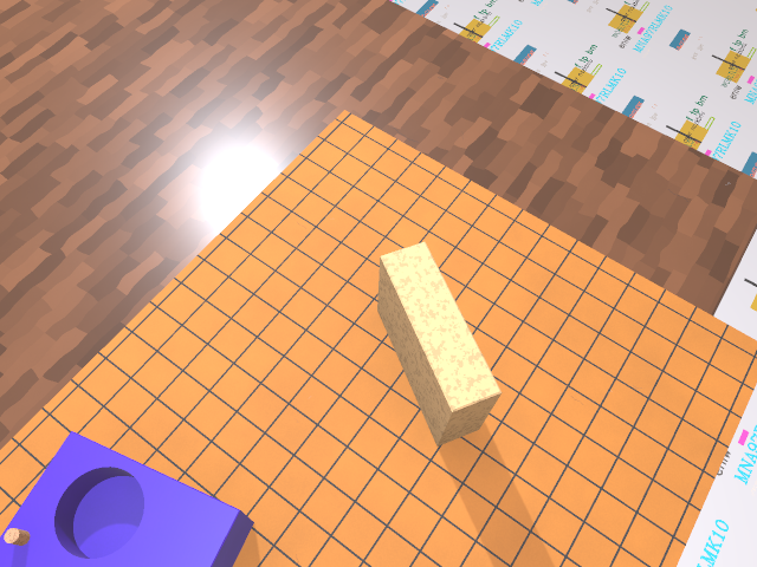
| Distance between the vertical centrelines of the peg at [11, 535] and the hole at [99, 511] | 0.033 m |
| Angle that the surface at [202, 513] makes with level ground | 0 degrees |
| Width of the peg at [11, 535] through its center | 0.006 m |
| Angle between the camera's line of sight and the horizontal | 62 degrees |
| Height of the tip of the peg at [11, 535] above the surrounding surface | 0.010 m |
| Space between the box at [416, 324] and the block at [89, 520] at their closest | 0.101 m |
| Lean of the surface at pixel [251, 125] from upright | 90 degrees |
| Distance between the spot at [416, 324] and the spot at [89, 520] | 0.180 m |
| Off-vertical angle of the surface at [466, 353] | 90 degrees |
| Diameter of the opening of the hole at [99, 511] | 0.039 m |
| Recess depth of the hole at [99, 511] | 0.020 m |
